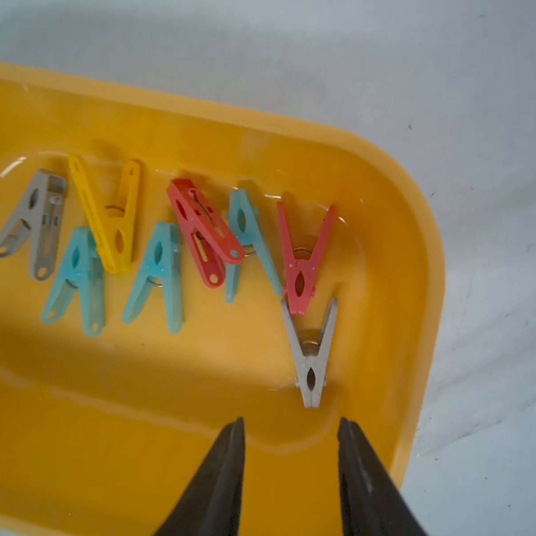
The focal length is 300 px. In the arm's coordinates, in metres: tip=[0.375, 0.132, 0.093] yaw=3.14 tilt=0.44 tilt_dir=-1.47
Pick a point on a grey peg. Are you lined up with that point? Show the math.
Grey peg: pixel (309, 362)
Where the gripper would land: (301, 365)
Offset right in the picture ≈ 0.004 m
Offset up in the picture ≈ 0.002 m
Picture right, in the arm's axes = (cos(yaw), sin(yaw)) = (cos(3.14), sin(3.14)) = (-1.000, 0.002)
Picture up, in the arm's axes = (-sin(yaw), cos(yaw)) = (-0.002, -1.000)
Move = offset right × picture right + offset up × picture up = 0.004 × (-1.000, 0.002) + 0.002 × (-0.002, -1.000) = (-0.004, -0.002) m
New position = tip + move = (0.375, 0.132) + (-0.004, -0.002) = (0.371, 0.130) m
Distance to move = √((-0.004)² + (-0.002)²) = 0.004 m
Lined up (within 0.02 m)? 0.004 < 0.02, so yes
